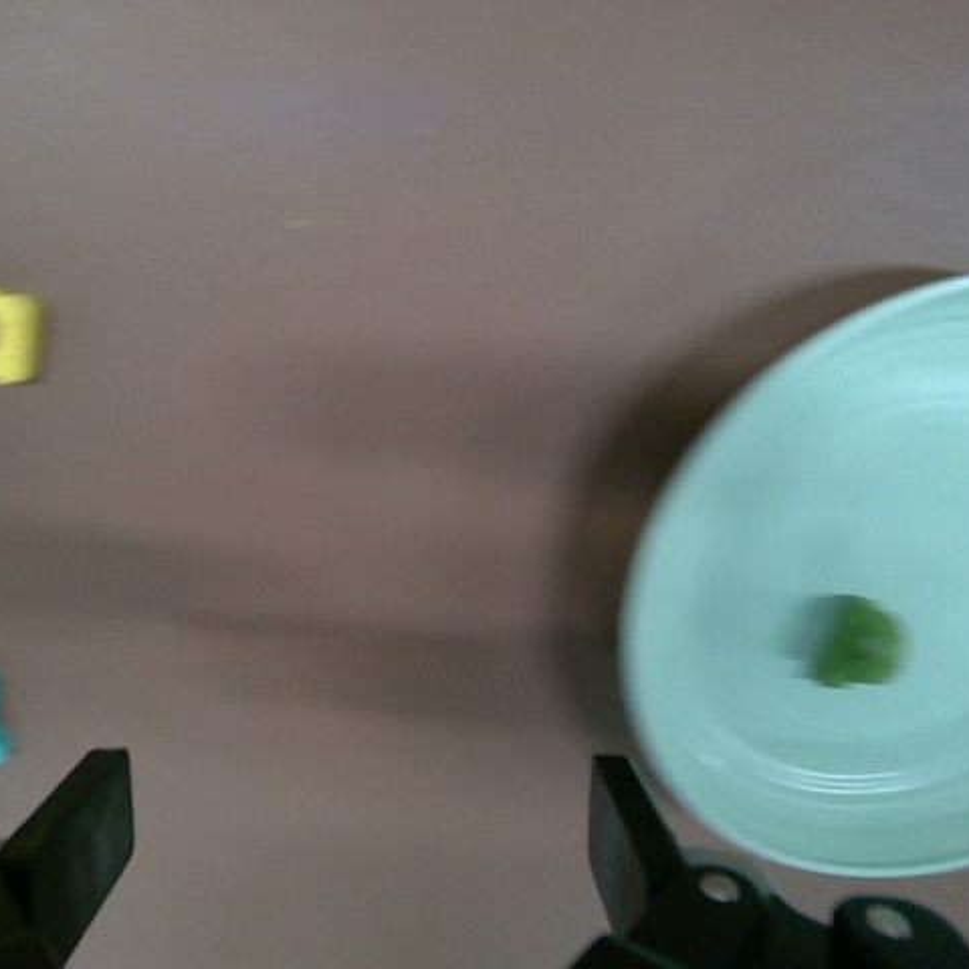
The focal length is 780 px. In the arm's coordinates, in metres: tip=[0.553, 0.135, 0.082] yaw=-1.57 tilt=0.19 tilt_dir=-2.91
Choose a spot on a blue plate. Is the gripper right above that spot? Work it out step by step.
Blue plate: at (883, 469)
Spot straight below the gripper: (369, 594)
Gap right in the picture ~ 0.157 m
Gap up in the picture ~ 0.040 m
Picture right, in the arm's axes = (cos(yaw), sin(yaw)) = (cos(-1.57), sin(-1.57)) = (0.001, -1.000)
Picture up, in the arm's axes = (-sin(yaw), cos(yaw)) = (1.000, 0.001)
Move = gap right * picture right + gap up * picture up = 0.157 * (0.001, -1.000) + 0.040 * (1.000, 0.001) = (0.040, -0.157) m
Target = tip + move = (0.553, 0.135) + (0.040, -0.157) = (0.593, -0.022) m
Distance to move = sqrt(0.040**2 + (-0.157)**2) = 0.162 m
Lined up (within 0.02 m)? 0.162 >= 0.02, so no
